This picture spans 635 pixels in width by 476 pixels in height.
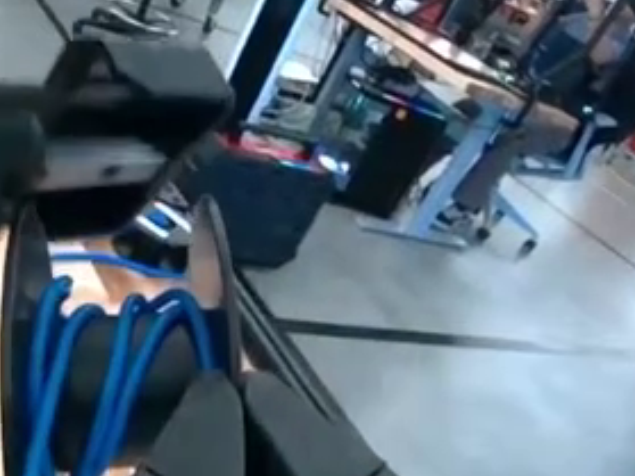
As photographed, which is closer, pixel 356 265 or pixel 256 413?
pixel 256 413

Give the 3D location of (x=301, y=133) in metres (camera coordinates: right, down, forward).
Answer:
(-0.093, -0.490, 3.530)

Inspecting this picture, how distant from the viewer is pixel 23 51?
3153mm

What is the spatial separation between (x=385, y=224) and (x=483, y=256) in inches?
23.46

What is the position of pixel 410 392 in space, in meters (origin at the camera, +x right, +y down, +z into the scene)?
(0.271, 0.475, 2.319)

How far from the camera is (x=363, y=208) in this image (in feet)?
11.534

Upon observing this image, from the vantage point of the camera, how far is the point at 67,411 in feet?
0.393

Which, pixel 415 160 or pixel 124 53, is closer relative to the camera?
pixel 124 53

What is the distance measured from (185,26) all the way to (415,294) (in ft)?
7.738

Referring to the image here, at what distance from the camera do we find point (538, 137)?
3530 mm

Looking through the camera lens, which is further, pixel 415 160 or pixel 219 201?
pixel 415 160

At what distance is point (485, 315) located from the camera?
316.4 centimetres

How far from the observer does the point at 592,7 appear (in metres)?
3.545

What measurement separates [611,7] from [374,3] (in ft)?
3.288

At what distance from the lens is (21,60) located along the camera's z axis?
305.8cm

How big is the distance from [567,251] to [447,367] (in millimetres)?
2181

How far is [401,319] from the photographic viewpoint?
8.964ft

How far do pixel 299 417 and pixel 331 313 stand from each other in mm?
2437

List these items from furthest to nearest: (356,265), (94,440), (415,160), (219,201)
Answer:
(415,160) > (356,265) > (219,201) > (94,440)

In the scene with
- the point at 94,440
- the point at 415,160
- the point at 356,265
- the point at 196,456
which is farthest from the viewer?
the point at 415,160

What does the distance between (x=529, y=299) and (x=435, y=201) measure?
0.615m

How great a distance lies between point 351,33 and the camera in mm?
3655

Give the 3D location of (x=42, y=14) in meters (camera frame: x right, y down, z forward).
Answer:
(-1.457, -1.193, 3.734)
